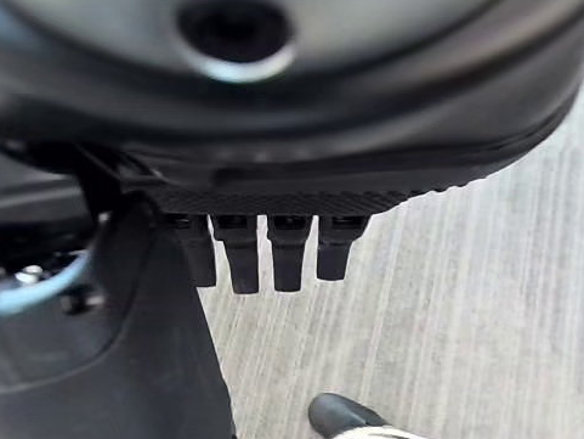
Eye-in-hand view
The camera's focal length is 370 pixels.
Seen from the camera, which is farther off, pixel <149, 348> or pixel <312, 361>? pixel <312, 361>
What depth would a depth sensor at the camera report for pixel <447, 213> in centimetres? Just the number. 61
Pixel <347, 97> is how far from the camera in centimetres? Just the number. 6
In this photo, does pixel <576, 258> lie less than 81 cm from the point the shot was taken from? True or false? True.
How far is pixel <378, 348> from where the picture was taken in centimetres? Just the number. 57
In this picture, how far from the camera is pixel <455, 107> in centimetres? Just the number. 6
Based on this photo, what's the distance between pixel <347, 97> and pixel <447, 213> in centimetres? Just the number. 60
